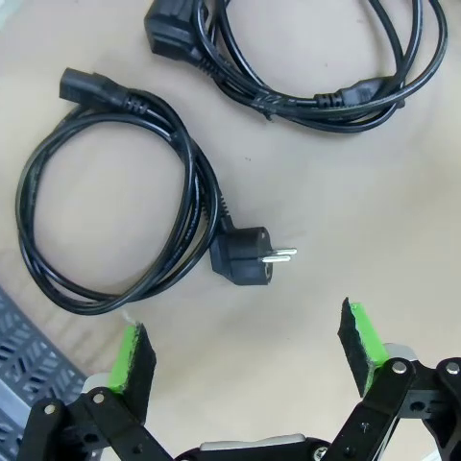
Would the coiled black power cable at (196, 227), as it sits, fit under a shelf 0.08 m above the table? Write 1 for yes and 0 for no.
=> 1
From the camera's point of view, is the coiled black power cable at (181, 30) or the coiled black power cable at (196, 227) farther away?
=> the coiled black power cable at (196, 227)
